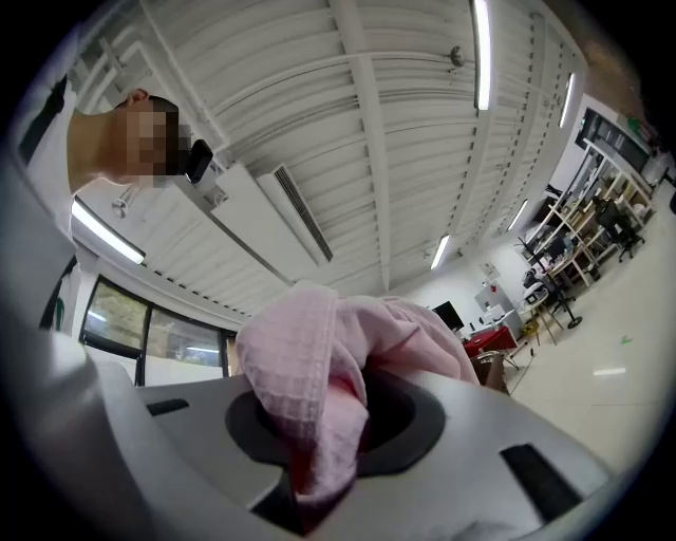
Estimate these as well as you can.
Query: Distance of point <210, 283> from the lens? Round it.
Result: I'd say 89 inches.
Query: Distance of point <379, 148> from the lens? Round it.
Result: I'd say 51 inches.
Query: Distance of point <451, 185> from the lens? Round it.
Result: I'd say 85 inches.
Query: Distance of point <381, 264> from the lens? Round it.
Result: I'd say 133 inches.
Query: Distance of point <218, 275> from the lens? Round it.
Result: I'd say 86 inches.
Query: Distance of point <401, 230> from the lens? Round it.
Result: I'd say 108 inches.
